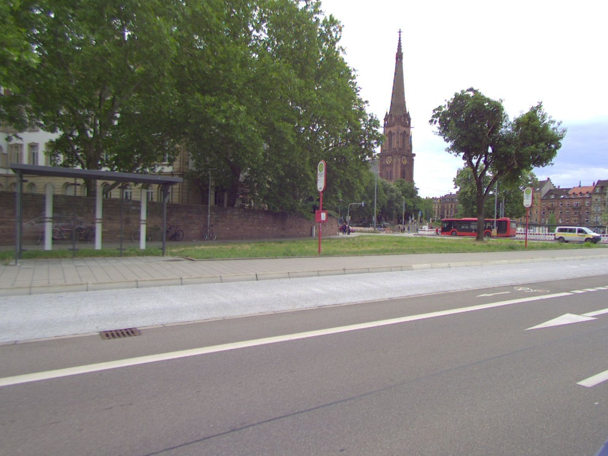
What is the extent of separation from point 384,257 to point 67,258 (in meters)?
10.9

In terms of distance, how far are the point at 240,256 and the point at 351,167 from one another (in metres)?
26.7

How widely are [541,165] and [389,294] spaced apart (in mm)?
24321

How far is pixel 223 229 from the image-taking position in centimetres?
2875

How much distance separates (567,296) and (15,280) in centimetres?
1228

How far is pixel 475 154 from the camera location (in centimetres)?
3000

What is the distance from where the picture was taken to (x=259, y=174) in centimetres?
2878

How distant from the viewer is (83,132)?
22496 mm

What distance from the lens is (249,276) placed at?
10637 mm

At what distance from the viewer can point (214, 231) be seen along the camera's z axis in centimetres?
2778

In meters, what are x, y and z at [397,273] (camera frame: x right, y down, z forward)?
(3.01, 1.42, 12.87)

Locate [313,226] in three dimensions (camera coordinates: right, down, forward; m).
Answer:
(1.02, -0.14, 42.40)

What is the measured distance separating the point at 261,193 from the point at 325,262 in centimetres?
1815

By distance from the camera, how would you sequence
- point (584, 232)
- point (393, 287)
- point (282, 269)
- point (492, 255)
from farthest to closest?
point (584, 232) > point (492, 255) > point (282, 269) > point (393, 287)

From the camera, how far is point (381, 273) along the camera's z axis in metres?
12.7

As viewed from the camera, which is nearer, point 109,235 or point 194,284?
point 194,284

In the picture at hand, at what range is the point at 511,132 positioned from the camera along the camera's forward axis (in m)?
27.4

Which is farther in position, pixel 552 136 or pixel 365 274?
pixel 552 136

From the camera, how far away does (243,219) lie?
30712 mm

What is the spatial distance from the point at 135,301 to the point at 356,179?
3145cm

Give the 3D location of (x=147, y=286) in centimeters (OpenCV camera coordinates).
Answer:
(-359, 129, 921)

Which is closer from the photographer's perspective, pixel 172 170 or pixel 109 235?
pixel 109 235

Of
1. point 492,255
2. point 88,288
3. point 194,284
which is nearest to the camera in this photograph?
point 88,288
